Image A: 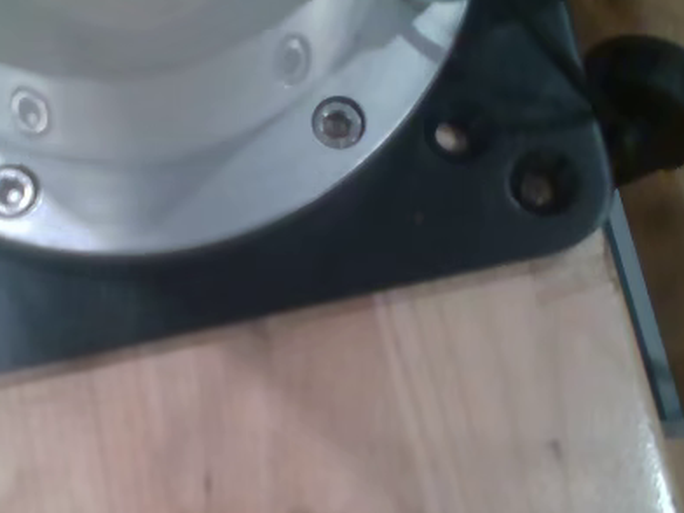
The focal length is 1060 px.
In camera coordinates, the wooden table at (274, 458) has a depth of 18.7 centimetres.
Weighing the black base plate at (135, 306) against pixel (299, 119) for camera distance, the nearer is pixel (299, 119).
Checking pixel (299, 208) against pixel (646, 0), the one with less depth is pixel (299, 208).
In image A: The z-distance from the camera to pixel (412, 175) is 17.5 centimetres.
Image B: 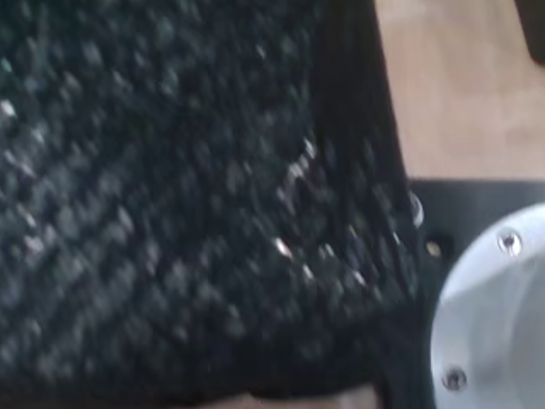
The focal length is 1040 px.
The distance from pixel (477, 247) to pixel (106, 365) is 16.8 centimetres.
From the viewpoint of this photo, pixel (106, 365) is 23.5 centimetres away.
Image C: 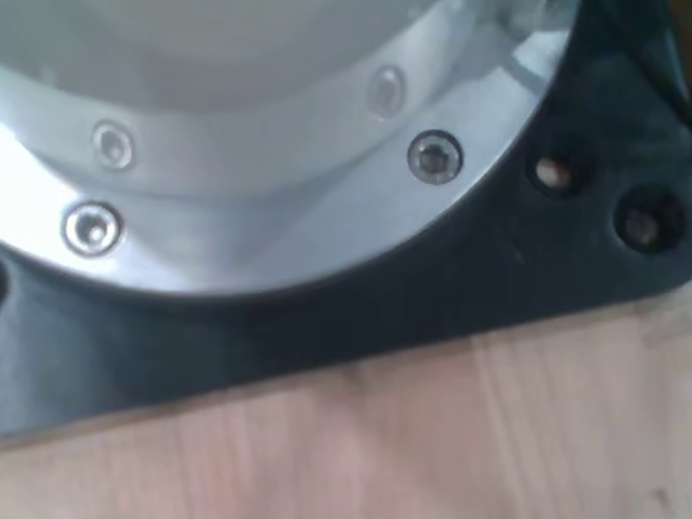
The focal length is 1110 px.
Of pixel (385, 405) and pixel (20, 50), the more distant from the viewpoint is pixel (385, 405).
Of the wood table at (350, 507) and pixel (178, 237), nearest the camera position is pixel (178, 237).
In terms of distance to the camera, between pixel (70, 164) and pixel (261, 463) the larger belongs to pixel (261, 463).
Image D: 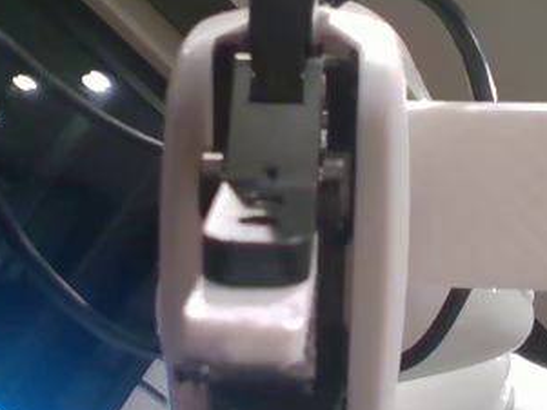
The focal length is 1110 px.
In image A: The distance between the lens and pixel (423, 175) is 17.5 centimetres.
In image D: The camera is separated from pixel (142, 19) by 311.0 centimetres.
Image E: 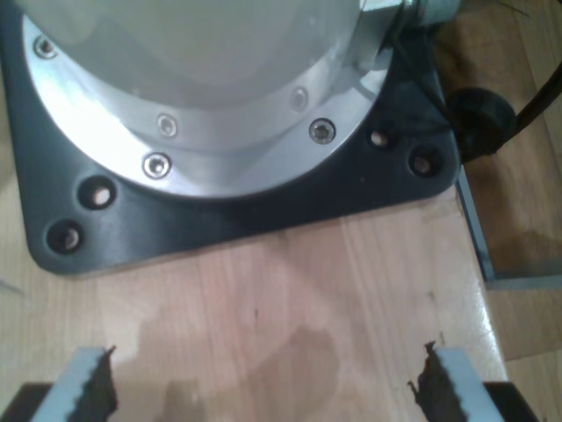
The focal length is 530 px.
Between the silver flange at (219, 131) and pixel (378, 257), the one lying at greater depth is pixel (378, 257).
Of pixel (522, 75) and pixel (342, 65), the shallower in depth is pixel (342, 65).
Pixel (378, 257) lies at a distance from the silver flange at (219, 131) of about 9.1 centimetres.
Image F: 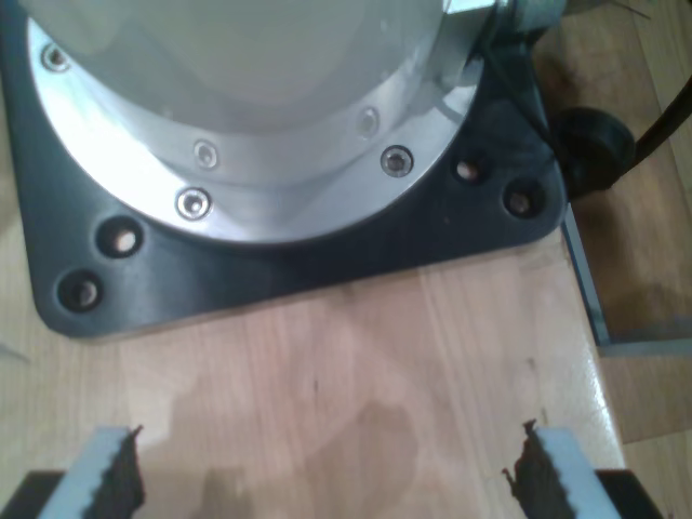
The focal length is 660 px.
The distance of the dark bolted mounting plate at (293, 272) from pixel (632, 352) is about 57.1 centimetres.
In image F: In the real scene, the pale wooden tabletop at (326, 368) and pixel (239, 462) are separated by 3.5 centimetres, point to point.
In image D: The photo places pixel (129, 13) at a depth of 309.5 centimetres.
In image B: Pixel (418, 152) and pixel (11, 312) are 19.1 centimetres apart.
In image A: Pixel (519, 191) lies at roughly 19.5 centimetres from the camera.
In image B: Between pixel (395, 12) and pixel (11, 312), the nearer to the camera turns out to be pixel (11, 312).
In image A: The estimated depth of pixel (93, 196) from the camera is 15.4 centimetres.
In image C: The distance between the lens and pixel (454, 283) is 18.7 centimetres.
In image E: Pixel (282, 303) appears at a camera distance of 18.8 centimetres.
